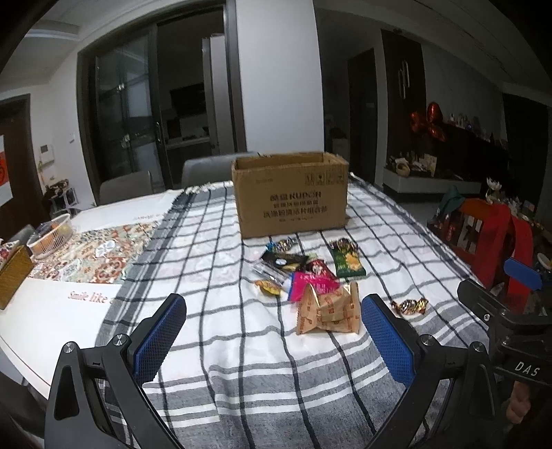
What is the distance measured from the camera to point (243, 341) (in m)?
0.24

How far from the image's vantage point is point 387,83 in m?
1.80

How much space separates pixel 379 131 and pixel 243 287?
2906 mm

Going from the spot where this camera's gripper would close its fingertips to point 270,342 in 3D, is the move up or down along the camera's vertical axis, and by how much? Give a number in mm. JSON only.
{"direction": "down", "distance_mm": 99}

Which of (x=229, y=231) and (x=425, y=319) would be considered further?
(x=229, y=231)

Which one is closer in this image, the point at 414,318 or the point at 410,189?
the point at 414,318

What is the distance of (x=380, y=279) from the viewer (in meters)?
0.32

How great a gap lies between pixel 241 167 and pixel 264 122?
1.10 m

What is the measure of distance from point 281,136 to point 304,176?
1234mm

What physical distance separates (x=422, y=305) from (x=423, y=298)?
3.0 cm

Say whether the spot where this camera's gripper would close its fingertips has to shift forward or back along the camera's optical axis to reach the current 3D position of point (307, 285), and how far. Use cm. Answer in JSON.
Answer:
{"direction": "forward", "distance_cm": 13.9}

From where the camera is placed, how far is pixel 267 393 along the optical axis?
183 mm

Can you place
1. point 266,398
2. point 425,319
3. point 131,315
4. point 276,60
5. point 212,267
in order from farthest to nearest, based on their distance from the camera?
point 276,60 → point 212,267 → point 131,315 → point 425,319 → point 266,398

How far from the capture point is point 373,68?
196.4cm

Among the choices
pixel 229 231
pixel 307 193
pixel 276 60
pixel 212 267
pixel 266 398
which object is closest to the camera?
pixel 266 398

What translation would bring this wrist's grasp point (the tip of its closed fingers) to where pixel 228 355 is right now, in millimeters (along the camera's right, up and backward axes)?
(-54, -113, -95)

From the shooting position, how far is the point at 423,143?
82.18 inches

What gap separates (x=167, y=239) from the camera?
0.48 meters

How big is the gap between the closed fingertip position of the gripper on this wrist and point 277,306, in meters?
0.18

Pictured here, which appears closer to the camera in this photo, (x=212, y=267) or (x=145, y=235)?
(x=212, y=267)

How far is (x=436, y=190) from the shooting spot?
212.0 centimetres

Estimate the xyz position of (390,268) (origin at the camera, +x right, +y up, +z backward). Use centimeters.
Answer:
(20.9, -6.0, -33.8)

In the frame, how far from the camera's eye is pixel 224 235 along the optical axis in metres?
0.48

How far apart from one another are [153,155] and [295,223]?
1.66 metres

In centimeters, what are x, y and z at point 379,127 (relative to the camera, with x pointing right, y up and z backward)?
(141.0, 142.5, -231.7)

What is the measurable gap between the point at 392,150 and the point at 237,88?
202.8 centimetres

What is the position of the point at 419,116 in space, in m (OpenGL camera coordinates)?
(1.825, 1.477, -1.881)
